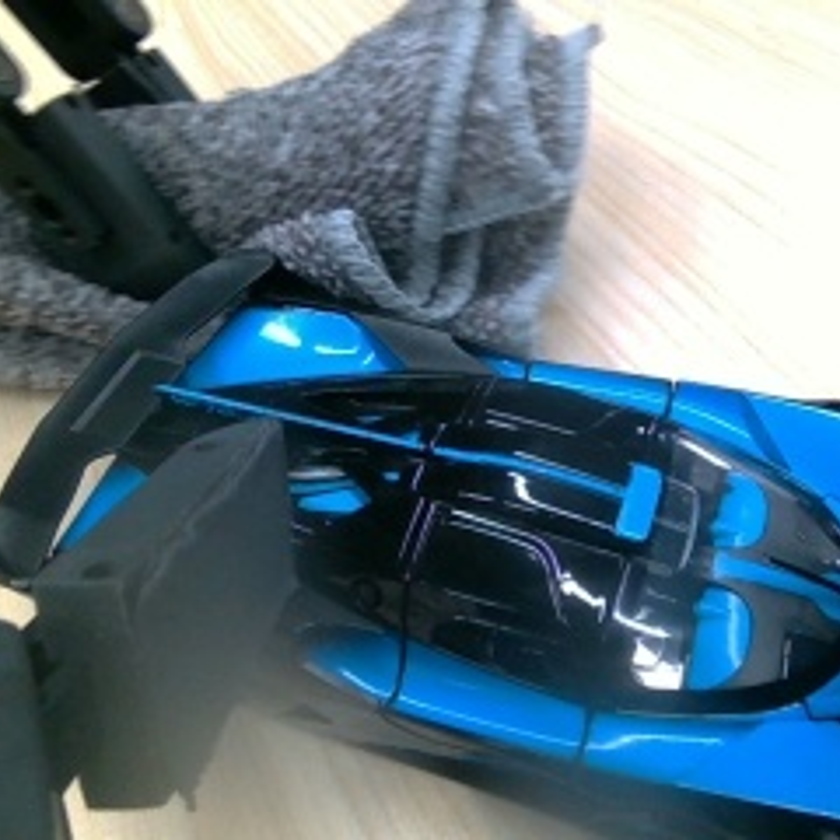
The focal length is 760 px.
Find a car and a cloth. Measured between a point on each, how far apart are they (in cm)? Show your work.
Car: pixel (582, 610), depth: about 9.3 cm
Cloth: pixel (386, 166), depth: about 12.9 cm
Gap across the image: about 7.3 cm
Depth gap = 12.9 - 9.3 = 3.6 cm
Straight-line distance = sqrt(gap across the image^2 + depth gap^2) = sqrt(7.3^2 + 3.6^2) = 8.1 cm
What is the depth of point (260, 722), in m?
0.11
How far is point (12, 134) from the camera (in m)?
0.12
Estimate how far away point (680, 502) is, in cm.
10.1
